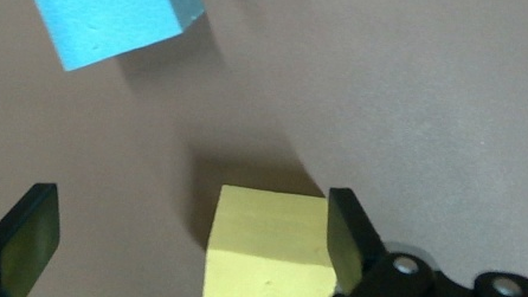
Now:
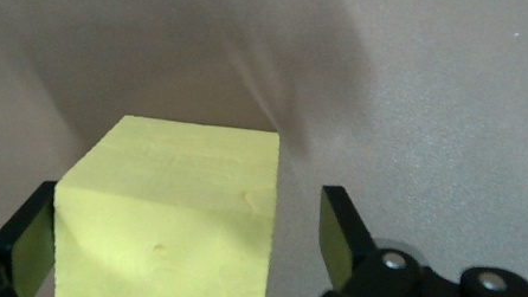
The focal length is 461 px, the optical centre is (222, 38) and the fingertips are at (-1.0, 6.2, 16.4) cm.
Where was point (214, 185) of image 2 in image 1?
[297, 245]
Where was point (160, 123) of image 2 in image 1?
[249, 192]
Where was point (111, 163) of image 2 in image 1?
[232, 229]
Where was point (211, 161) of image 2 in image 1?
[291, 225]
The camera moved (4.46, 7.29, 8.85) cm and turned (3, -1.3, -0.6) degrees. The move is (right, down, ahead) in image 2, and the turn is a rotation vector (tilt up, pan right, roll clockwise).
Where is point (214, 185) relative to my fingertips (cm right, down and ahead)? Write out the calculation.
Same point in image 1: (297, 245)
Lens distortion: small
Corrected for the turn = (297, 245) rotated by (-3, 1.3, 0.6) degrees = (307, 276)
Disparity in x = 307 - 214 = 93 px
Pixels from centre = 307 - 222 = 85 px
Depth = (focal length · move right - pixels from centre · move ahead) / disparity = (461 · 4.46 - 85 · 8.85) / 93 = (2056.06 - 752.25) / 93 = 1303.81 / 93 = 14.0 cm
Right of the camera = (x - centre x) · depth / focal length = (214 - 222) · 14.0 / 461 = -0.2 cm
Down from the camera = (y - centre y) · depth / focal length = (185 - 38) · 14.0 / 461 = 4.5 cm
From the fingertips = (right, down, depth) - fingertips = (-0.2, 4.5, 14.0) - (-1.0, 6.2, 16.4) = (0.8, -1.7, -2.4) cm
Between the fingers? no
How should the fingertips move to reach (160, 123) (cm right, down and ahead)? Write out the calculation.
Same point in image 1: (249, 192)
Lens distortion: small
Corrected for the turn = (249, 192) rotated by (-3, 1.3, 0.6) degrees = (258, 220)
Disparity in x = 258 - 160 = 98 px
Pixels from centre = 258 - 222 = 36 px
Depth = (focal length · move right - pixels from centre · move ahead) / disparity = (461 · 4.46 - 36 · 8.85) / 98 = (2056.06 - 318.6) / 98 = 1737.46 / 98 = 17.7 cm
Right of the camera = (x - centre x) · depth / focal length = (160 - 222) · 17.7 / 461 = -2.4 cm
Down from the camera = (y - centre y) · depth / focal length = (123 - 38) · 17.7 / 461 = 3.3 cm
From the fingertips = (right, down, depth) - fingertips = (-2.4, 3.3, 17.7) - (-1.0, 6.2, 16.4) = (-1.4, -2.9, 1.3) cm
Between the fingers? no
